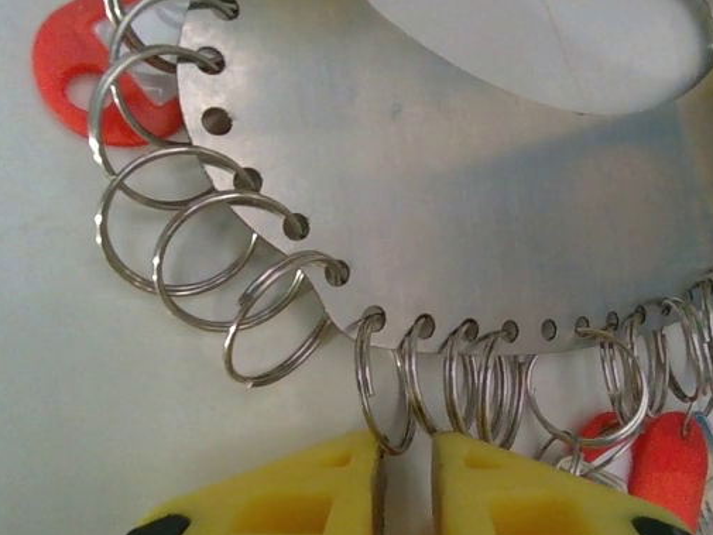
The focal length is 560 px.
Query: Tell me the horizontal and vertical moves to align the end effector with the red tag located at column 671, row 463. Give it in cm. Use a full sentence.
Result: Aiming the tool tip at the red tag located at column 671, row 463 without moving forward requires 5.9 cm right and 2.3 cm down.
